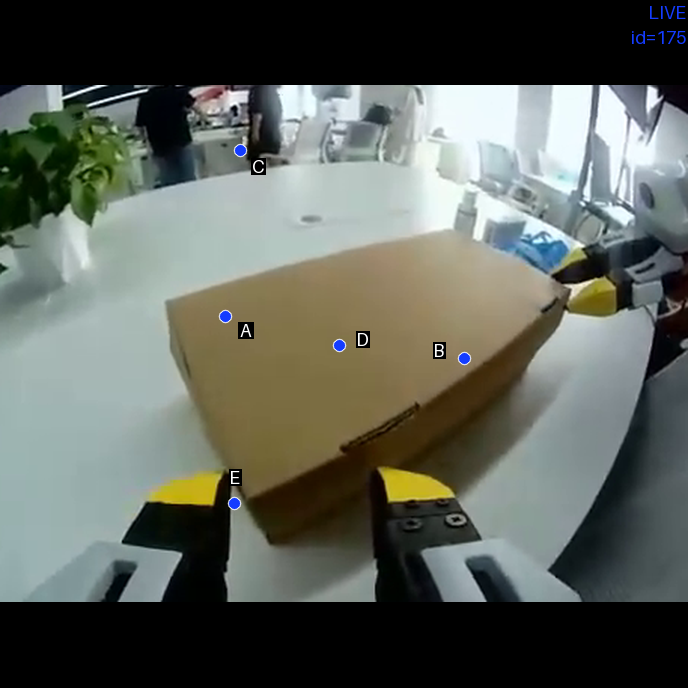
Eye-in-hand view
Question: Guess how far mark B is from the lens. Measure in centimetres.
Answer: 16.1 centimetres

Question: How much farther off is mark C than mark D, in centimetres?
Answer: 235.2 centimetres

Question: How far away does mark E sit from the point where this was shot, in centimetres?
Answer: 18.2 centimetres

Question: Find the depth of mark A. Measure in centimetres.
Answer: 17.8 centimetres

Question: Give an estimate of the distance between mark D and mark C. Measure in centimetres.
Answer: 313.4 centimetres

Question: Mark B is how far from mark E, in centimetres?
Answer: 16.7 centimetres

